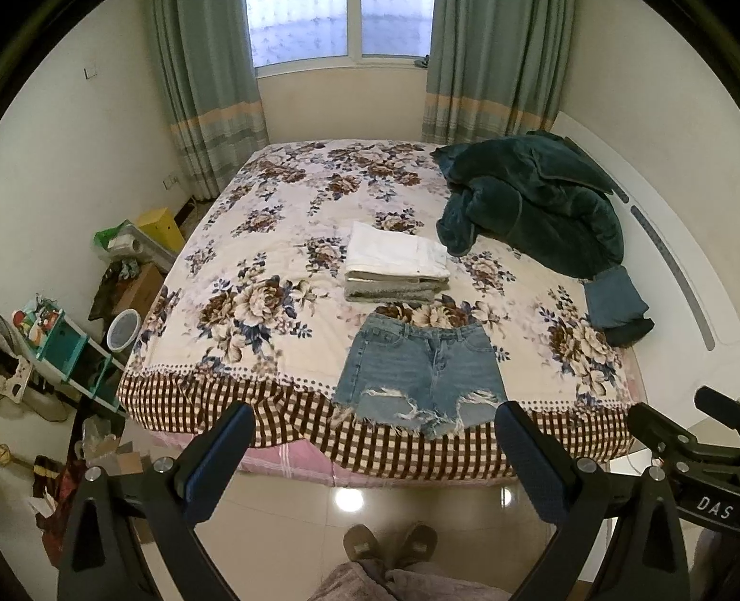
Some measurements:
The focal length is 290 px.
Prompt: Which is farther out, the spot at (224,150) or the dark green blanket located at (533,199)? Answer in a sentence.
Response: Checking the spot at (224,150) against the dark green blanket located at (533,199), the farther from the camera turns out to be the spot at (224,150).

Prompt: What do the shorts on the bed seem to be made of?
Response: Blue denim

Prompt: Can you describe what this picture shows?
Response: A bedroom seen from above a gripper's two black jaws, with a pair of ripped blue shorts, a folded stack of cloth and a rumpled dark green blanket lying on a bed with a floral cover.

Prompt: Okay, the spot at (379,402) versus the spot at (550,263): which one's closer to the camera? Answer in a sentence.
Response: Of the spot at (379,402) and the spot at (550,263), nearest the camera position is the spot at (379,402).

Prompt: Find out if the spot at (312,466) is farther than 130 cm from the camera
Response: No.

